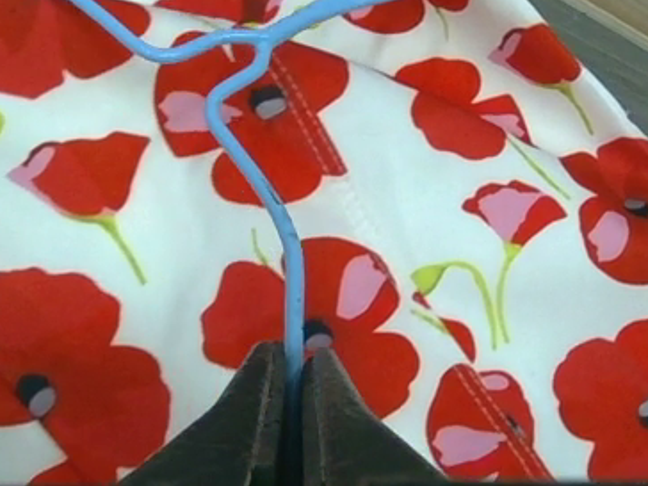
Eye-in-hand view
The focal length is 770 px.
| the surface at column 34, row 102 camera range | 19.7 cm |
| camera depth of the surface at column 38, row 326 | 18.3 cm |
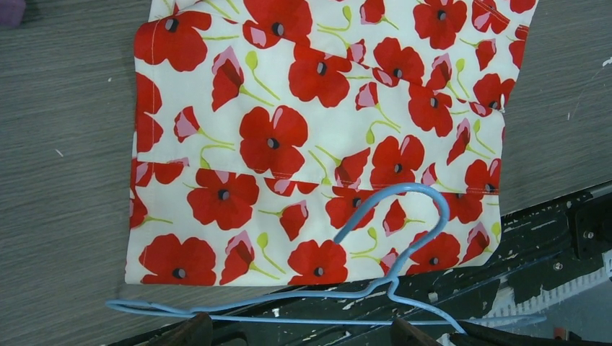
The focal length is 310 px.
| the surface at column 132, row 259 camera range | 26.0 cm |
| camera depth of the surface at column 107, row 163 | 26.5 cm |
